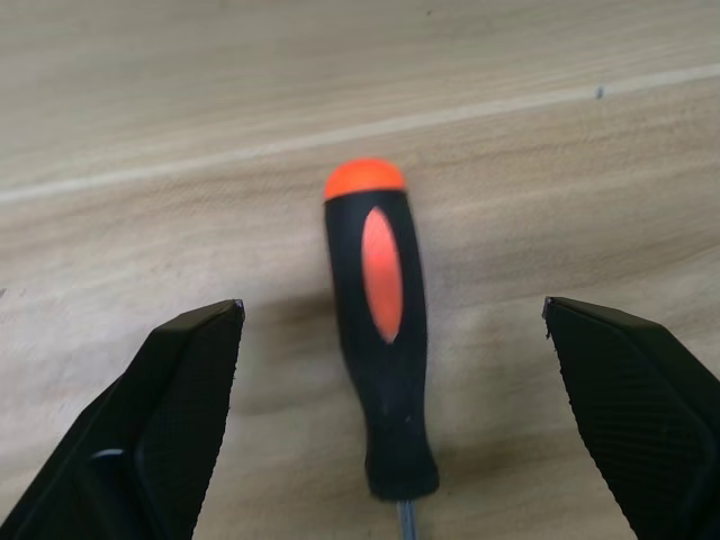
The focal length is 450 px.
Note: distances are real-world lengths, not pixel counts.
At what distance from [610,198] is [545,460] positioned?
84mm

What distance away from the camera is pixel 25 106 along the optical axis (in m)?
0.148

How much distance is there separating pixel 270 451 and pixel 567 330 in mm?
90

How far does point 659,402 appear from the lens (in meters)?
0.065

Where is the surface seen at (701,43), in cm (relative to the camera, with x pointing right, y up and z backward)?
(11.6, 7.8, -14.9)

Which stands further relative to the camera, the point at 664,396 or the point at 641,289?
the point at 641,289

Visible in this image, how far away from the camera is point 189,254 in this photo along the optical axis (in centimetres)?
14.0

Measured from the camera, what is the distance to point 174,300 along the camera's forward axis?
13.8 cm

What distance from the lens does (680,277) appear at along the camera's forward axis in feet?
0.453

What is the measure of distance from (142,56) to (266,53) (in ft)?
0.140

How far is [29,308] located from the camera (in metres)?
0.138

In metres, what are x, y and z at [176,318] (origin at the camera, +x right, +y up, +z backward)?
(-0.035, -0.009, -0.085)

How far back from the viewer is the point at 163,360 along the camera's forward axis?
0.069 metres

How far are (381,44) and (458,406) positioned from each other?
0.397 ft

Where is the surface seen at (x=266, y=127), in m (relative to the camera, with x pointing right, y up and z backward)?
(-0.031, 0.047, -0.145)

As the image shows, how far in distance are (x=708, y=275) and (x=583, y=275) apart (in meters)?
0.040

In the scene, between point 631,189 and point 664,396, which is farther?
point 631,189

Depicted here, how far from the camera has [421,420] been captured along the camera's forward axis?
12.1 centimetres

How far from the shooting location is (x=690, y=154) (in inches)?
5.64

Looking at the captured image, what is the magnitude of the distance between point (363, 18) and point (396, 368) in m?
0.118

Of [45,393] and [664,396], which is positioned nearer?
[664,396]
